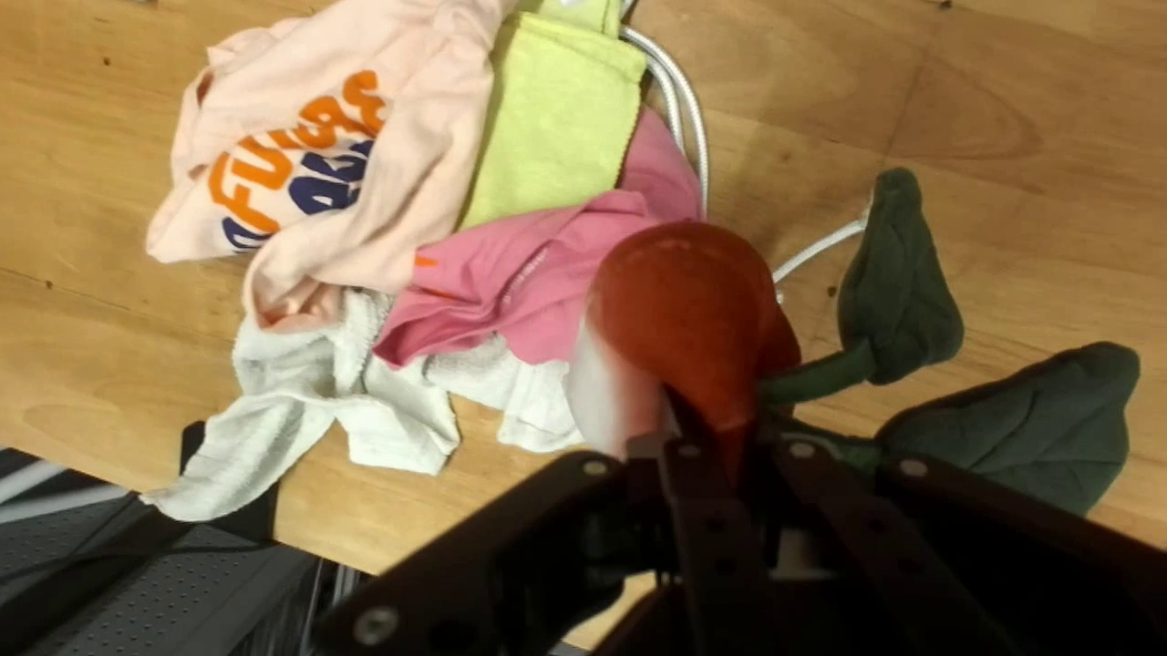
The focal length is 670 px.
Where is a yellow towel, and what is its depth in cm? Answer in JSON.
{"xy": [565, 98], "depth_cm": 33.5}
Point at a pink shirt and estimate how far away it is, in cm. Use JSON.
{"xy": [504, 274], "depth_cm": 33.1}
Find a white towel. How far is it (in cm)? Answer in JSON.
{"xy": [314, 381], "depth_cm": 42.1}
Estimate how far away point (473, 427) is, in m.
0.46
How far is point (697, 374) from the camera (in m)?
0.15
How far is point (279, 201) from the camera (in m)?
0.33
